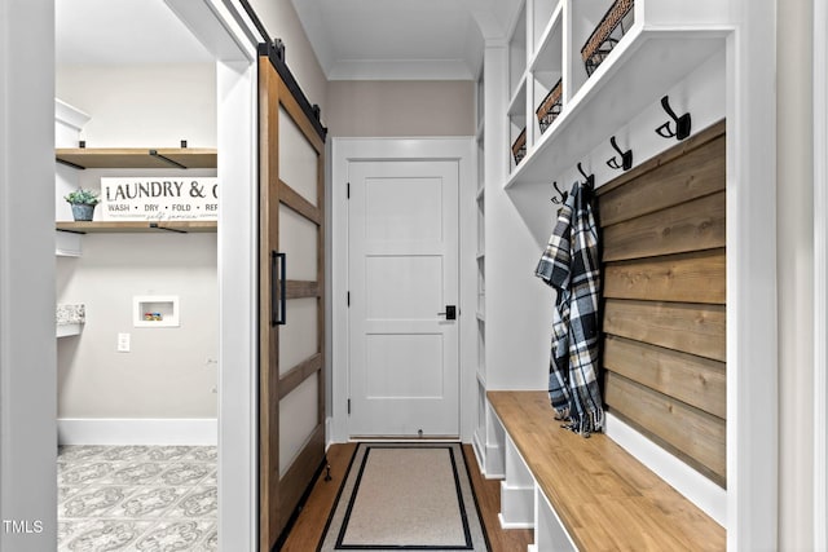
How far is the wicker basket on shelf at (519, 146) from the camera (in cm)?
282.4
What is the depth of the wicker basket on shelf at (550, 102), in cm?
212.1
